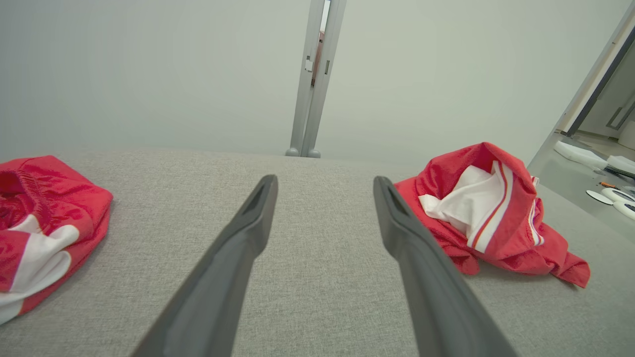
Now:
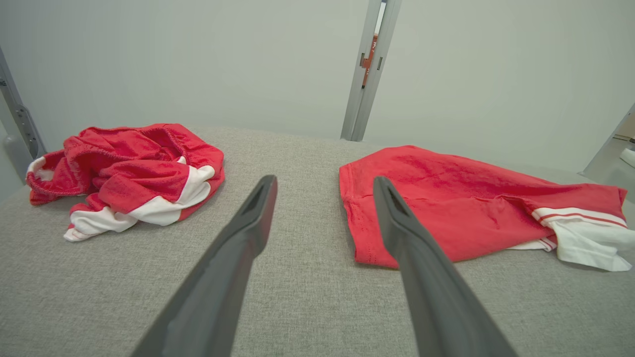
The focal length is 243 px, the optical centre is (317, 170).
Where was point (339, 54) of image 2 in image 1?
[281, 57]
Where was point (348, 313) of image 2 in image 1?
out of view
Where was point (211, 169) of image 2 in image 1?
[71, 232]
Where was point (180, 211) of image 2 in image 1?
[22, 301]
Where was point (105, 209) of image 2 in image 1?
out of view
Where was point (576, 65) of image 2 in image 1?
[518, 68]
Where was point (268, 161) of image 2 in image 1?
[177, 199]
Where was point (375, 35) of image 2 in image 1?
[320, 35]
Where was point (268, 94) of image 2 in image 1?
[202, 101]
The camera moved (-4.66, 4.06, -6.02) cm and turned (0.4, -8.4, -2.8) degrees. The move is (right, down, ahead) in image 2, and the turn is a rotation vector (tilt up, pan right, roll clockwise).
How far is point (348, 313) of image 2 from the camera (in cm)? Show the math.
In image 1: out of view, so can't triangulate
Depth ≈ 19.1 cm
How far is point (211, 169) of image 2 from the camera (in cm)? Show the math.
In image 1: (71, 232)
Lens distortion: too large to triangulate
Depth ≈ 26.0 cm
